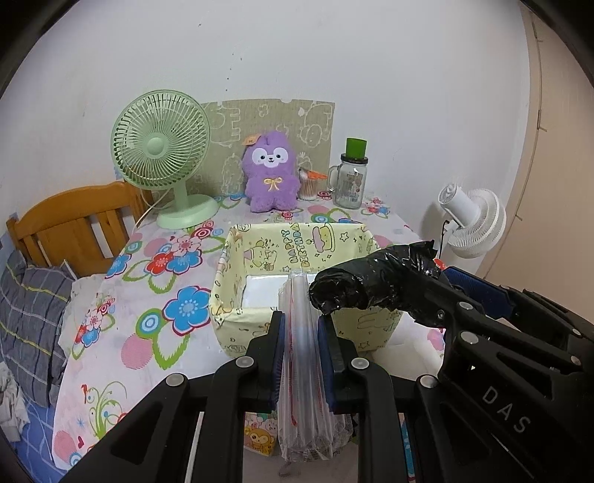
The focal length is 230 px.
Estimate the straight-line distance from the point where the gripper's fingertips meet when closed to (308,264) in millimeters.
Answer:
214

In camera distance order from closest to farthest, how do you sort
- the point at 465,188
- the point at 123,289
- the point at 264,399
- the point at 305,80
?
the point at 264,399 → the point at 123,289 → the point at 305,80 → the point at 465,188

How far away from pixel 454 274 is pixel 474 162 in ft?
3.176

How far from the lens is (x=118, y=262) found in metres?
0.373

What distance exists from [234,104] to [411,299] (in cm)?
62.0

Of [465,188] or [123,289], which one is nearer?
[123,289]

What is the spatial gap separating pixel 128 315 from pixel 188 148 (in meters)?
0.316

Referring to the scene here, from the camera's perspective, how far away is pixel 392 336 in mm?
281

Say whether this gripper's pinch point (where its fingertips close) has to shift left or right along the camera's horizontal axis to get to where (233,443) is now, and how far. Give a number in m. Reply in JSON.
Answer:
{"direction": "left", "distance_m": 0.017}

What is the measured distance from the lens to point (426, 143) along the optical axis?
64.0 cm

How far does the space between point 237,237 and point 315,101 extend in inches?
18.97

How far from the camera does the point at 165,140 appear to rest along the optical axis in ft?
1.065

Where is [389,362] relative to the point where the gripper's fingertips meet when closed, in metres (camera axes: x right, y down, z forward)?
(0.113, 0.093, 0.120)

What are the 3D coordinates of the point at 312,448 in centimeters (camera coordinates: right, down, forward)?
(0.6, 8.1, 7.4)

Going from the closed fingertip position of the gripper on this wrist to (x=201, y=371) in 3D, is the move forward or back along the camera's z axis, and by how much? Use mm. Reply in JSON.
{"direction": "forward", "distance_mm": 99}

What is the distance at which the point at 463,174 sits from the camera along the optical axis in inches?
28.97

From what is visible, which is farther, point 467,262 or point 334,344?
point 467,262

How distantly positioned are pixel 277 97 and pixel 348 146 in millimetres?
240

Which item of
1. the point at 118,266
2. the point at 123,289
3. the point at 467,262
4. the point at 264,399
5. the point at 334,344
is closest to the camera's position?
the point at 264,399

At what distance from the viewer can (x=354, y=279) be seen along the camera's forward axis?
11.4 centimetres

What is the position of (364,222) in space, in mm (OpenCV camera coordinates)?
(156, -90, 532)

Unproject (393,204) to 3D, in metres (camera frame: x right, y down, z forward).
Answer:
(0.346, -0.202, 0.772)

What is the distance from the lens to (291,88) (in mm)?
489

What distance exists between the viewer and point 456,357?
2.37 inches

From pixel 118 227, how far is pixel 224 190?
15.36 inches

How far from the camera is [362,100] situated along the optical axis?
53.3cm

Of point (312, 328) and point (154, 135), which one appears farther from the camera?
point (154, 135)
